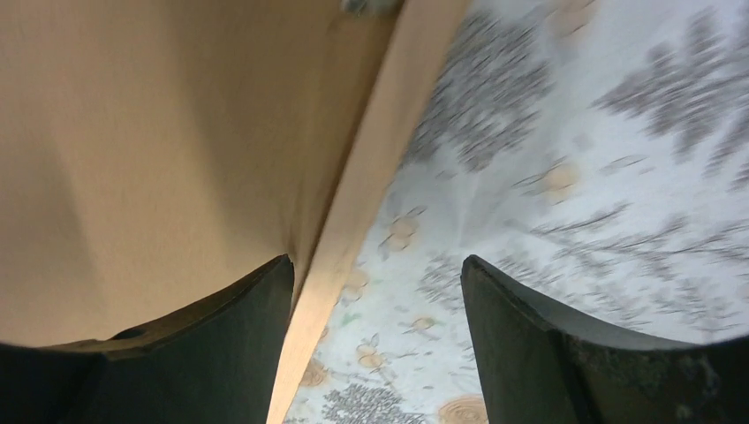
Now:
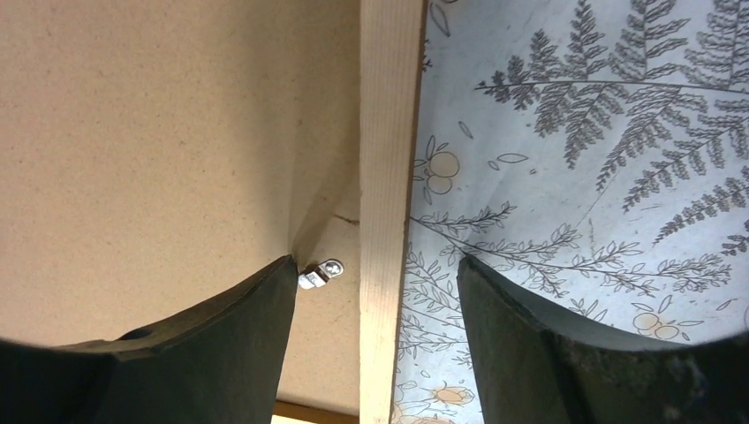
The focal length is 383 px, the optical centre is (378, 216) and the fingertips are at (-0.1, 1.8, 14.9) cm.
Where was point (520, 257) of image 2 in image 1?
[633, 248]
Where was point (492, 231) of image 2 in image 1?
[605, 230]
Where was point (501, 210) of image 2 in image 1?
[614, 209]
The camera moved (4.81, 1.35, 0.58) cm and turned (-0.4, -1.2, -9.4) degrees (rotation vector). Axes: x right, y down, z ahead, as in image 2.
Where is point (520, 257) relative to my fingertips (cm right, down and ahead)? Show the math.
Match in image 1: (633, 248)
Lens distortion: small
Corrected for the turn = (633, 248) rotated by (0.4, 1.2, 9.4) degrees = (636, 288)
Disparity in x = 636 - 520 = 116 px
Pixels from centre = 636 - 378 = 258 px
Depth = (focal length * move right - pixels from centre * move ahead) / disparity = (383 * 4.81 - 258 * 0.58) / 116 = (1842.23 - 149.64) / 116 = 1692.59 / 116 = 14.6 cm
Right of the camera = (x - centre x) * depth / focal length = (520 - 378) * 14.6 / 383 = 5.4 cm
Down from the camera = (y - centre y) * depth / focal length = (257 - 216) * 14.6 / 383 = 1.6 cm
From the fingertips = (right, down, depth) - fingertips = (5.4, 1.6, 14.6) - (-0.1, 1.8, 14.9) = (5.5, -0.2, -0.3) cm
Is that point where the fingertips would close? no
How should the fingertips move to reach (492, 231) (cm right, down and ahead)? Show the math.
Match in image 1: (605, 230)
Lens distortion: small
Corrected for the turn = (605, 230) rotated by (0.4, 1.2, 9.4) degrees = (611, 265)
Disparity in x = 611 - 492 = 119 px
Pixels from centre = 611 - 378 = 233 px
Depth = (focal length * move right - pixels from centre * move ahead) / disparity = (383 * 4.81 - 233 * 0.58) / 119 = (1842.23 - 135.14) / 119 = 1707.09 / 119 = 14.3 cm
Right of the camera = (x - centre x) * depth / focal length = (492 - 378) * 14.3 / 383 = 4.3 cm
Down from the camera = (y - centre y) * depth / focal length = (231 - 216) * 14.3 / 383 = 0.6 cm
From the fingertips = (right, down, depth) - fingertips = (4.3, 0.6, 14.3) - (-0.1, 1.8, 14.9) = (4.4, -1.2, -0.6) cm
Is that point where the fingertips would close? maybe
